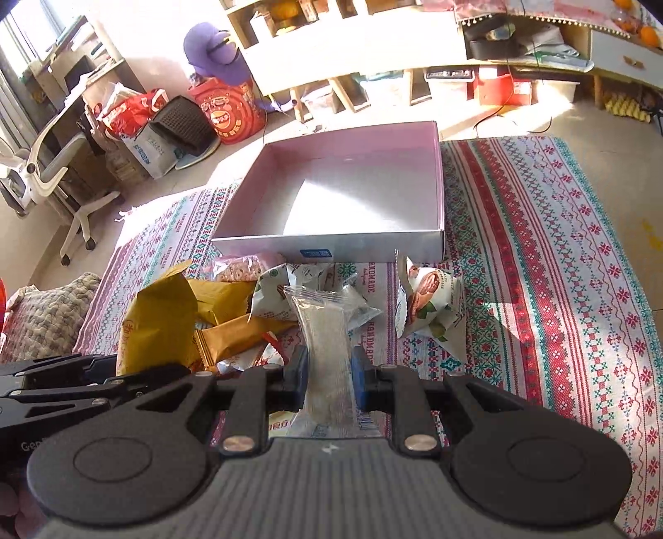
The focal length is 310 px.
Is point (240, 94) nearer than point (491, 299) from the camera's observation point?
No

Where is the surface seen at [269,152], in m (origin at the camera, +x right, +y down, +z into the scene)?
(-0.089, -0.192, 0.427)

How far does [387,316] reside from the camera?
26.7 centimetres

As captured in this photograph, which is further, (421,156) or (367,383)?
(421,156)

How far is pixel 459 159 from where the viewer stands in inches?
13.77

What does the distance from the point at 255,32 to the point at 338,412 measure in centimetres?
122.0

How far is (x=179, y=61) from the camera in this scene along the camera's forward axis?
111.5cm

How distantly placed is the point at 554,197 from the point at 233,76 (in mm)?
1237

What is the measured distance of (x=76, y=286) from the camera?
46.4 cm

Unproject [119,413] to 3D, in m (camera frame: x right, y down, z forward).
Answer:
(-0.051, 0.032, 0.057)

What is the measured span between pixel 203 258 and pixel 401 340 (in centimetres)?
28.4

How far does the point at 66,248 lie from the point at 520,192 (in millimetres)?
2084

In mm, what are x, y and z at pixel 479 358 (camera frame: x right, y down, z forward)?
(120, 61, 221)

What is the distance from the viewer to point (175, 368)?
6.20 inches

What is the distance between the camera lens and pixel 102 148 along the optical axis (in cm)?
123.8

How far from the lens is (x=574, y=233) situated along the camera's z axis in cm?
24.6

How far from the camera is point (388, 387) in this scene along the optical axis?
0.298 feet

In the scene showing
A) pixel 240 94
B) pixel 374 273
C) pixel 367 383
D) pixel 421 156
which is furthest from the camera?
pixel 240 94

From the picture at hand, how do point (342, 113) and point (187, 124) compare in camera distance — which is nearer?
point (342, 113)

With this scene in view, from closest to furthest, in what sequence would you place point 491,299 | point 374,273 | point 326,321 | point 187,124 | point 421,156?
point 326,321 → point 491,299 → point 374,273 → point 421,156 → point 187,124

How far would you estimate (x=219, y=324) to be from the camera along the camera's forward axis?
0.931 feet

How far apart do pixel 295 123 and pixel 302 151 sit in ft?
2.993
